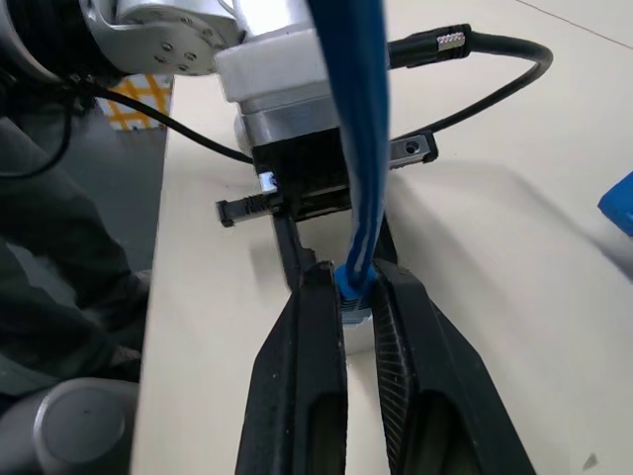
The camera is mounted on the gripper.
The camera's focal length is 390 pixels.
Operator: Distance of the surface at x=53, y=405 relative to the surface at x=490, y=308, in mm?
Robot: 296 millimetres
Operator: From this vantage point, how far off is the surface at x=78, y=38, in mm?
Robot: 194 millimetres
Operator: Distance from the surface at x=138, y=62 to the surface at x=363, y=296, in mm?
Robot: 189 millimetres
